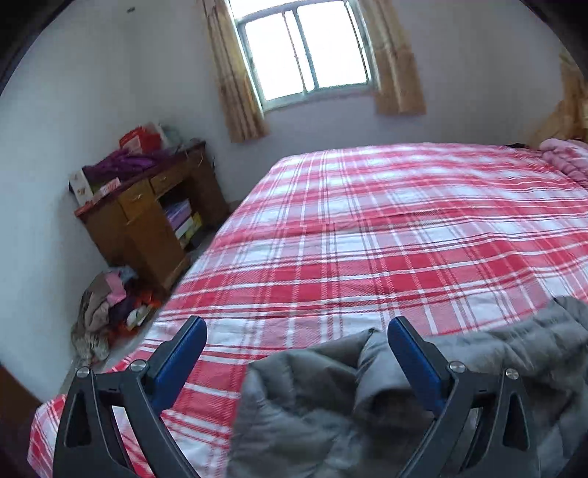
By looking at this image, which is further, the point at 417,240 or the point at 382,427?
the point at 417,240

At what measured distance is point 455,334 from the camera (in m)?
0.189

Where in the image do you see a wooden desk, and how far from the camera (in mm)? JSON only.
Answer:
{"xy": [147, 217], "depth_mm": 1176}

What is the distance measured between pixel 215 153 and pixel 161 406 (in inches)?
84.07

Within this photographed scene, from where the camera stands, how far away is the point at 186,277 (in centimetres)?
39.7

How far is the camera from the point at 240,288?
0.333m

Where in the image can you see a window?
[305, 52]

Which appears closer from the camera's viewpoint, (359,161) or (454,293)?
(454,293)

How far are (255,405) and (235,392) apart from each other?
5.8cm

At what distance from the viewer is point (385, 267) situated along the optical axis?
11.83 inches

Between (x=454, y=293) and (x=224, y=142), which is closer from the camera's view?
(x=454, y=293)

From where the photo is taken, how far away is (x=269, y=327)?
264 millimetres

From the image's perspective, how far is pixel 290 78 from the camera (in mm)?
1444

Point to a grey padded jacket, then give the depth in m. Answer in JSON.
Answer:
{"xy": [331, 412], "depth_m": 0.153}

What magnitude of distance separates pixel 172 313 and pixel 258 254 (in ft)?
0.598

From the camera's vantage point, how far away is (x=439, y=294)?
237 mm

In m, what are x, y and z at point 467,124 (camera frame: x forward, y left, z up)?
(1.219, -1.389, 1.051)

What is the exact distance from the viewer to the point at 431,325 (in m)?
0.209

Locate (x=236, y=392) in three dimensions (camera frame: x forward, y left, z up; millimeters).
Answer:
(200, 63, -144)

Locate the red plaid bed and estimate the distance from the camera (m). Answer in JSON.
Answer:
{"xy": [386, 228], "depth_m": 0.374}

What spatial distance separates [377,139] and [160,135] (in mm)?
1833
